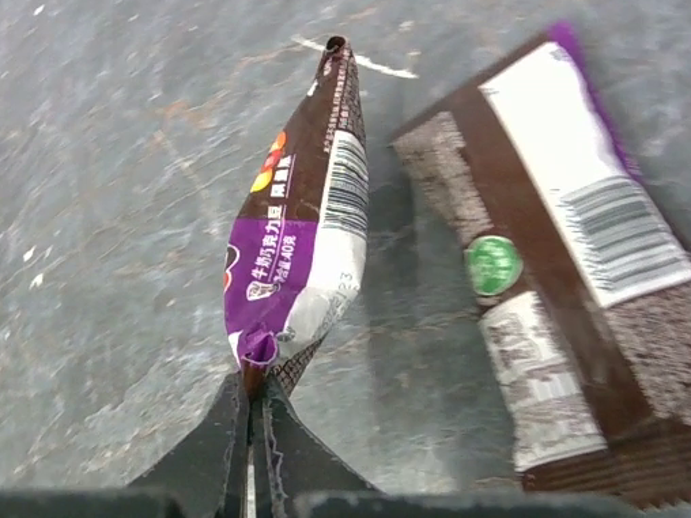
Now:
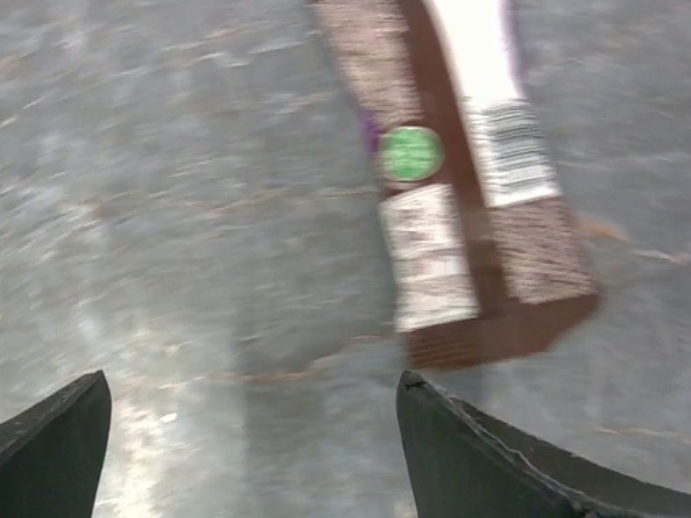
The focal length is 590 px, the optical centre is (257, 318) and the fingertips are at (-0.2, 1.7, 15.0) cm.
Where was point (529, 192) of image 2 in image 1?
[650, 281]
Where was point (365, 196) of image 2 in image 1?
[470, 318]
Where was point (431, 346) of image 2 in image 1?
[558, 487]
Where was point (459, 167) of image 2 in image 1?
[547, 269]
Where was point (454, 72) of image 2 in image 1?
[528, 170]
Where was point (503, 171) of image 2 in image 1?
[606, 264]
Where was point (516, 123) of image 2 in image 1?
[609, 205]
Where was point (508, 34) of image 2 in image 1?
[594, 113]
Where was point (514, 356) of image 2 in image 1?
out of view
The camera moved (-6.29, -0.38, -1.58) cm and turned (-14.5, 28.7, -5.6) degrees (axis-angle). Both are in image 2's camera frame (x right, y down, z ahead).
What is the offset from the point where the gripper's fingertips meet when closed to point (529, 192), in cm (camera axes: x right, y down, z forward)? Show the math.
In image 1: (650, 281)
Lens distortion: small
With the camera's turn undone = (650, 281) rotated by (14.5, -28.7, 5.6) degrees = (323, 163)
Shift in x = 323 - 529 = -206 px
Pixels from centre = 323 - 257 = 66 px
Depth = (focal length * move right - pixels from centre * move ahead) / shift = (590 * (-6.29) - 66 * (-1.58)) / (-206) = (-3711.1 - (-104.28)) / (-206) = -3606.82 / (-206) = 17.5 cm
Right of the camera = (x - centre x) * depth / focal length = (529 - 257) * 17.5 / 590 = 8.1 cm
Down from the camera = (y - centre y) * depth / focal length = (192 - 318) * 17.5 / 590 = -3.7 cm
Offset = (right, down, depth) - fingertips = (8.1, -3.7, 17.5) - (-0.2, 1.7, 15.0) = (8.3, -5.4, 2.5) cm
Is that point where the fingertips would close? no
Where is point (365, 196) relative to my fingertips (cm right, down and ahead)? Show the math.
In image 1: (470, 318)
Lens distortion: small
With the camera's turn undone = (470, 318) rotated by (14.5, -28.7, 5.6) degrees = (172, 172)
Shift in x = 172 - 365 = -193 px
Pixels from centre = 172 - 257 = -85 px
Depth = (focal length * move right - pixels from centre * move ahead) / shift = (590 * (-6.29) - (-85) * (-1.58)) / (-193) = (-3711.1 - 134.3) / (-193) = -3845.4 / (-193) = 19.9 cm
Right of the camera = (x - centre x) * depth / focal length = (365 - 257) * 19.9 / 590 = 3.6 cm
Down from the camera = (y - centre y) * depth / focal length = (196 - 318) * 19.9 / 590 = -4.1 cm
Offset = (right, down, depth) - fingertips = (3.6, -4.1, 19.9) - (-0.2, 1.7, 15.0) = (3.8, -5.8, 4.9) cm
Is that point where the fingertips would close? no
